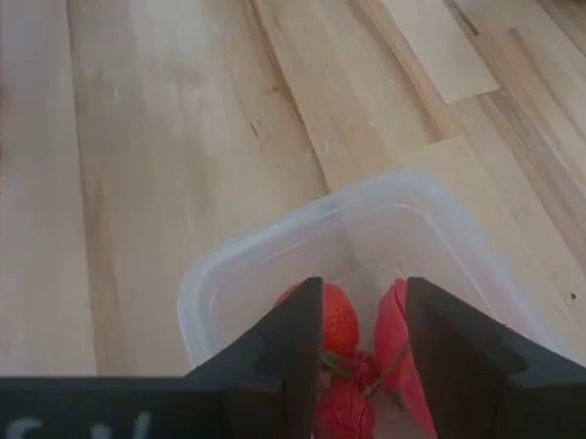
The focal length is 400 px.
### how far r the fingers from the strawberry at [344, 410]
Around 6.0 centimetres

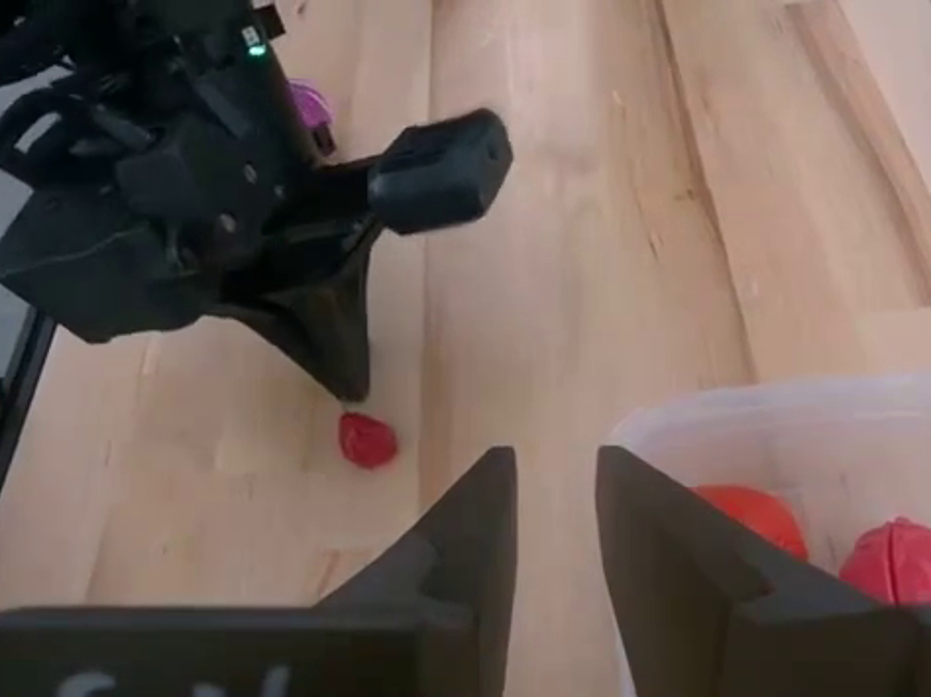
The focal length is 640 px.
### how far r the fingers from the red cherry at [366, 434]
Around 16.9 centimetres

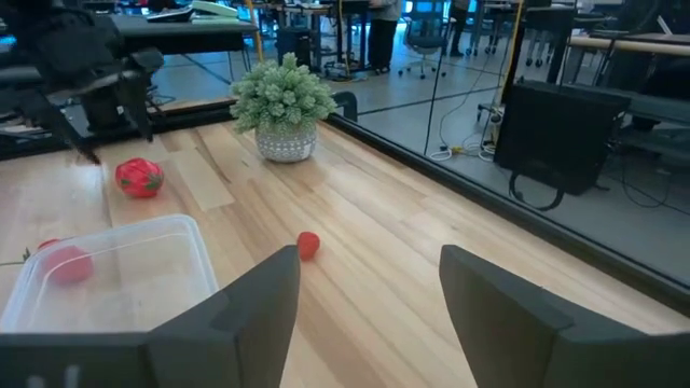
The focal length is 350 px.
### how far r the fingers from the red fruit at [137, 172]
Around 41.1 centimetres

